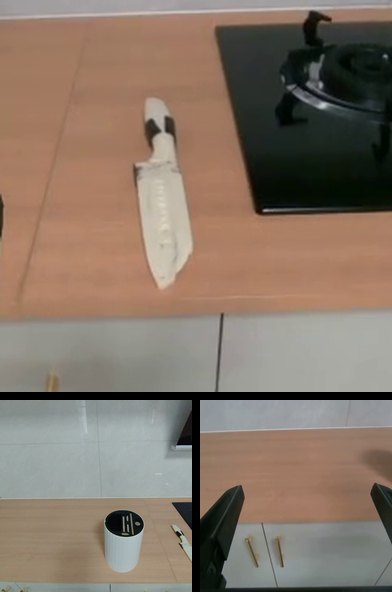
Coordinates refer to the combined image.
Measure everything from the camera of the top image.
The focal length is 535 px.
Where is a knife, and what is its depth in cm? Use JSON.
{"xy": [161, 207], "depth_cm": 46.3}
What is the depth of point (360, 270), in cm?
42.5
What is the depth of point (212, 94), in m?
0.632
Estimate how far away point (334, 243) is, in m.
0.447
